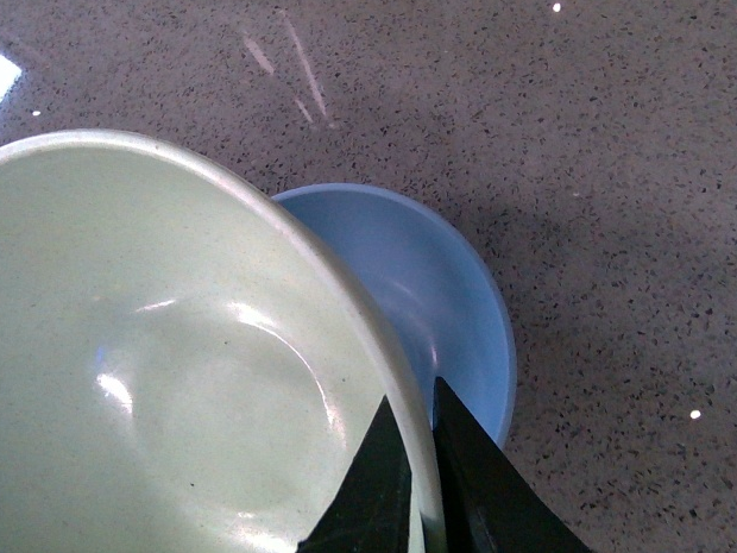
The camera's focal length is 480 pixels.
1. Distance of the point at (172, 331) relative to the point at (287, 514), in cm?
The distance is about 6.2cm.
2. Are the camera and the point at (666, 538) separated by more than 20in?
Nope
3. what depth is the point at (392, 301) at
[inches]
8.4in from the camera.
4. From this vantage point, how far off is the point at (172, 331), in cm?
That's 13.8cm.
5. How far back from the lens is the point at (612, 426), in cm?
Depth: 18.7cm.
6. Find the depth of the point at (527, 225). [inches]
I'd estimate 8.5in.
